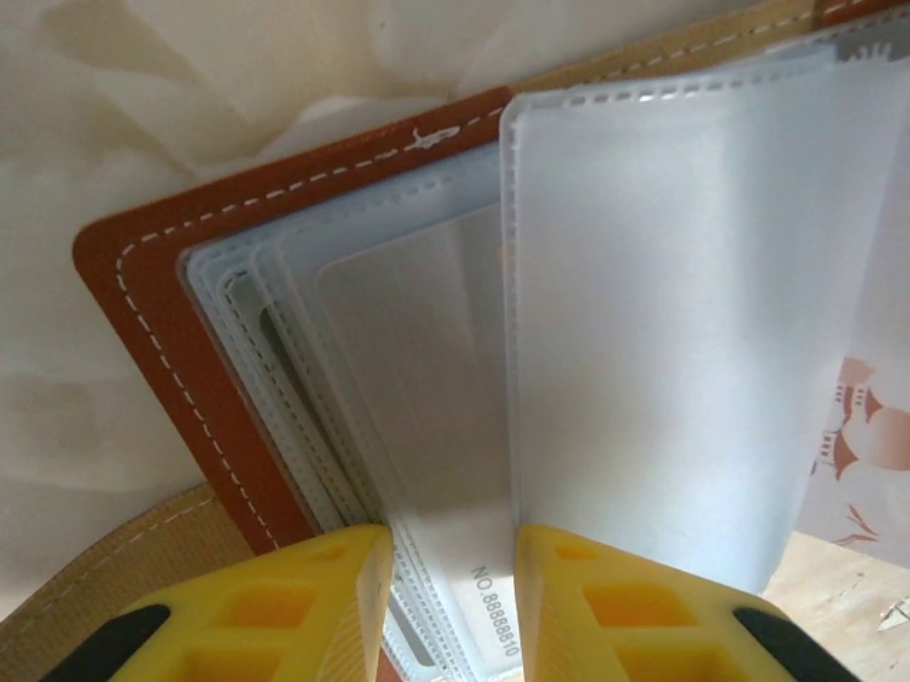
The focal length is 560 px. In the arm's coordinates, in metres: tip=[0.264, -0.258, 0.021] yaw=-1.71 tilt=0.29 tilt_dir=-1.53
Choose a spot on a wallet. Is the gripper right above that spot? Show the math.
Wallet: pixel (314, 309)
Going straight down, the gripper lands at: (449, 547)
Gap right in the image: about -0.018 m
Gap up in the image: about 0.043 m
Image right, in the arm's axes = (cos(yaw), sin(yaw)) = (cos(-1.71), sin(-1.71)) = (-0.139, -0.990)
Image up, in the arm's axes = (-sin(yaw), cos(yaw)) = (0.990, -0.139)
Move = gap right * image right + gap up * image up = -0.018 * (-0.139, -0.990) + 0.043 * (0.990, -0.139) = (0.045, 0.012) m
Target = tip + move = (0.264, -0.258) + (0.045, 0.012) = (0.309, -0.246) m
Length of the move = sqrt(0.045^2 + 0.012^2) = 0.047 m
Lined up (within 0.02 m)? 0.047 >= 0.02, so no
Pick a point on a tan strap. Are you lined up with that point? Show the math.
Tan strap: pixel (185, 539)
Going straight down, the gripper lands at: (449, 547)
Gap right in the image: about -0.041 m
Gap up in the image: about 0.005 m
Image right, in the arm's axes = (cos(yaw), sin(yaw)) = (cos(-1.71), sin(-1.71)) = (-0.139, -0.990)
Image up, in the arm's axes = (-sin(yaw), cos(yaw)) = (0.990, -0.139)
Move = gap right * image right + gap up * image up = -0.041 * (-0.139, -0.990) + 0.005 * (0.990, -0.139) = (0.011, 0.040) m
Target = tip + move = (0.264, -0.258) + (0.011, 0.040) = (0.275, -0.218) m
Length of the move = sqrt(0.011^2 + 0.040^2) = 0.041 m
Lined up (within 0.02 m)? 0.041 >= 0.02, so no
